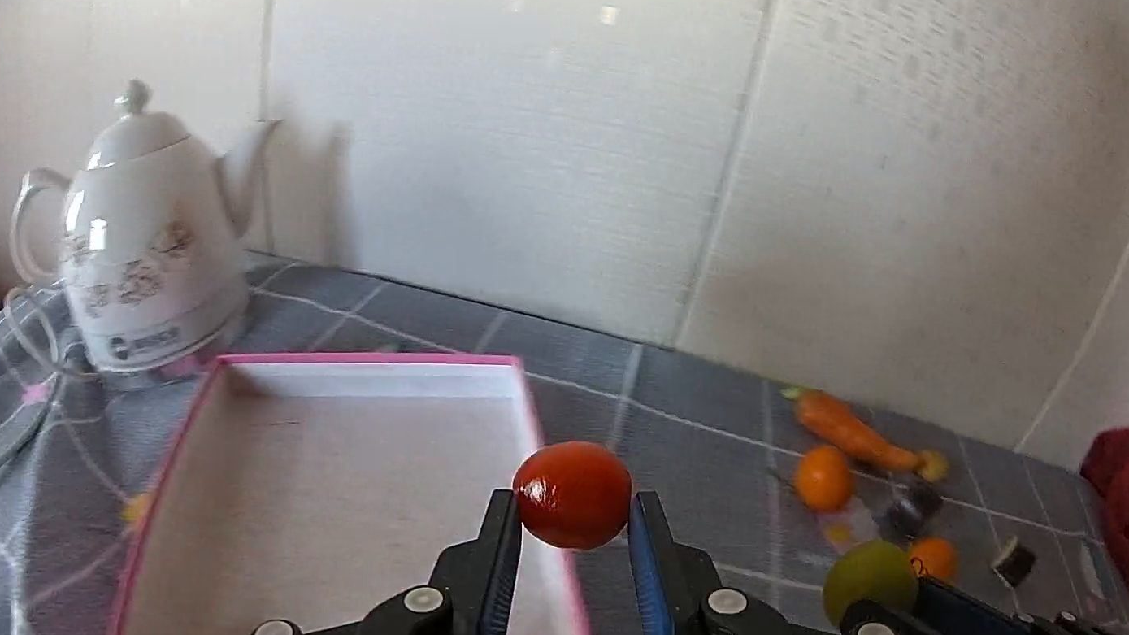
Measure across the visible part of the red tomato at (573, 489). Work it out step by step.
Physical size ≈ 2.8 cm
Endpoints: (562, 443), (588, 549)
Size in pixels = √((588 − 562)² + (549 − 443)²) = 109 px
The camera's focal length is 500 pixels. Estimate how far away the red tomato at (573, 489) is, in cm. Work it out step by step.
Depth = focal length × physical size / size in pixels = 500 × 2.8 / 109 = 12.8 cm
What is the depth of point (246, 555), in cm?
18.7
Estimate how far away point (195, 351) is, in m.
0.274
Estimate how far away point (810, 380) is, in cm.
38.4
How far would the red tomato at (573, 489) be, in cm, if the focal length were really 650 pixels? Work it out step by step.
Depth = focal length × physical size / size in pixels = 650 × 2.8 / 109 = 16.7 cm
